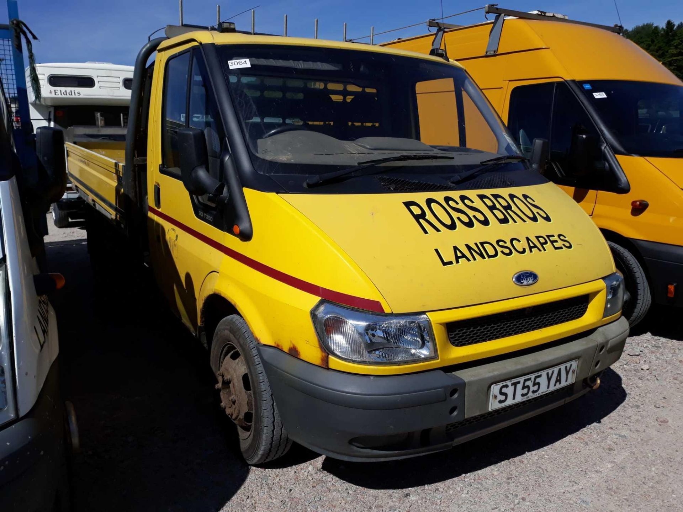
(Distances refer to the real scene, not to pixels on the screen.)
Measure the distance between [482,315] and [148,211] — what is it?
2.62m

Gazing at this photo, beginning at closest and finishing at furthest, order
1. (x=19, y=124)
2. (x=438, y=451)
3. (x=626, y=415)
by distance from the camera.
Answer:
(x=438, y=451), (x=626, y=415), (x=19, y=124)

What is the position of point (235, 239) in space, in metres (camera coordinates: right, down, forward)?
(-0.52, -0.08, 2.77)

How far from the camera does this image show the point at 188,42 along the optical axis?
3383 millimetres

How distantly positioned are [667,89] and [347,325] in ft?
14.8

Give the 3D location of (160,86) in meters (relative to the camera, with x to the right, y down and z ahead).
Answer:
(-1.19, -1.12, 3.73)

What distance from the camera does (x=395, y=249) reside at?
2424 millimetres

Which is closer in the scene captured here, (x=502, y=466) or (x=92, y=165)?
(x=502, y=466)

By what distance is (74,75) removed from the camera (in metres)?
8.73

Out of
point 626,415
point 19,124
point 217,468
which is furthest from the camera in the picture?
point 19,124

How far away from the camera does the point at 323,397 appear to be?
2.27 metres

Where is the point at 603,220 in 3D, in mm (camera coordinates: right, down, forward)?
(2132, -291, 4598)

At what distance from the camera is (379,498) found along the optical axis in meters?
2.75

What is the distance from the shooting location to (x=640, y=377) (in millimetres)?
4070

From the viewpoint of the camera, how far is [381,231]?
97.7 inches

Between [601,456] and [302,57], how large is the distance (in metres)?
2.80

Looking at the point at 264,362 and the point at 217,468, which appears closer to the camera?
the point at 264,362

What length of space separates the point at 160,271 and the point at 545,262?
2546 mm

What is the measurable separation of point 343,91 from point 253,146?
0.86m

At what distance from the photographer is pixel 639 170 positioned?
434 centimetres

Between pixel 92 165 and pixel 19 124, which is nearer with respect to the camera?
pixel 19 124

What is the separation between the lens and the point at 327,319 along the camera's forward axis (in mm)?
2273

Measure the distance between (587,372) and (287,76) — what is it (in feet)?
7.37
